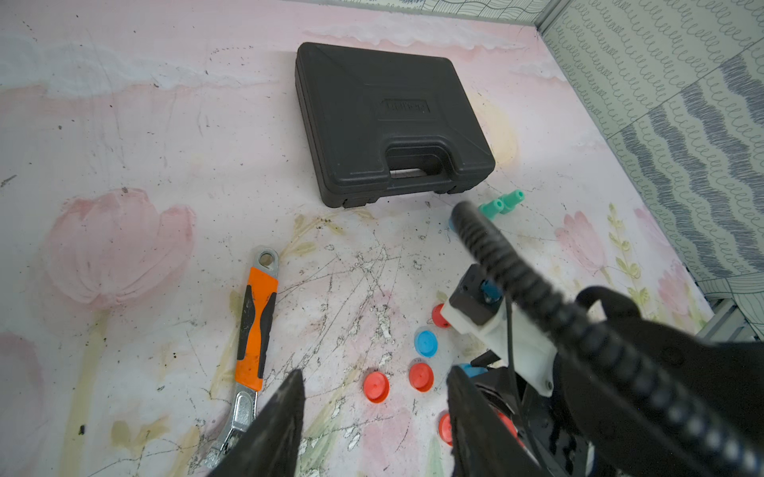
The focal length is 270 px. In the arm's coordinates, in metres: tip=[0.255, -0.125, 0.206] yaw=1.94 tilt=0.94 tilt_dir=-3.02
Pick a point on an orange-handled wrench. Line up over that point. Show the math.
Orange-handled wrench: pixel (254, 330)
Spot straight below the gripper: (315, 372)
Error right in the image ≈ -0.059 m
Error up in the image ≈ 0.034 m
Image right, in the arm's axes = (cos(yaw), sin(yaw)) = (cos(1.94), sin(1.94)) = (-0.361, 0.933)
Image up, in the arm's axes = (-sin(yaw), cos(yaw)) = (-0.933, -0.361)
Move = error right * image right + error up * image up = -0.059 * (-0.361, 0.933) + 0.034 * (-0.933, -0.361) = (-0.010, -0.067) m
Target = tip + move = (0.255, -0.125) + (-0.010, -0.067) = (0.245, -0.192) m
Length of the move = sqrt((-0.010)^2 + (-0.067)^2) = 0.068 m
Lined up before the move (within 0.02 m)? 0.068 >= 0.02, so no
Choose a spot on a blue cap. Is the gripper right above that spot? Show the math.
Blue cap: pixel (426, 342)
Spot straight below the gripper: (315, 372)
Error right in the image ≈ 0.122 m
Error up in the image ≈ 0.027 m
Image right, in the arm's axes = (cos(yaw), sin(yaw)) = (cos(1.94), sin(1.94)) = (-0.361, 0.933)
Image up, in the arm's axes = (-sin(yaw), cos(yaw)) = (-0.933, -0.361)
Move = error right * image right + error up * image up = 0.122 * (-0.361, 0.933) + 0.027 * (-0.933, -0.361) = (-0.069, 0.104) m
Target = tip + move = (0.255, -0.125) + (-0.069, 0.104) = (0.186, -0.021) m
Length of the move = sqrt((-0.069)^2 + 0.104^2) = 0.125 m
Lined up (within 0.02 m)? 0.125 >= 0.02, so no
